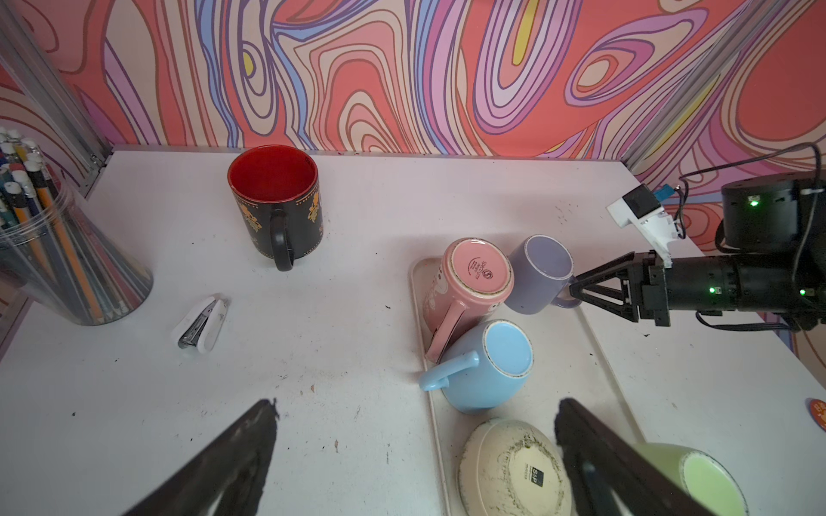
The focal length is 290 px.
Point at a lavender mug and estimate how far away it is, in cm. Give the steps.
Pixel: (540, 259)
Opposite edges: (532, 236), (543, 308)
Apparent size = sqrt((543 - 532)^2 + (308 - 236)^2) = 73 px
True size: about 10.0 cm
Distance from the camera = focal length * true size / apparent size = 290 * 10.0 / 73 = 39.7 cm
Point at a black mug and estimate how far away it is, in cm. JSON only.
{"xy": [273, 174], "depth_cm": 41.4}
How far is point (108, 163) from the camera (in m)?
0.47
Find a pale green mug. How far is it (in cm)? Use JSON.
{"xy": [689, 466], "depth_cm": 26.3}
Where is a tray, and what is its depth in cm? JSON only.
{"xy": [572, 371], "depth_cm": 40.7}
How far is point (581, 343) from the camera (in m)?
0.43
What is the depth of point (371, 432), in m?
0.32
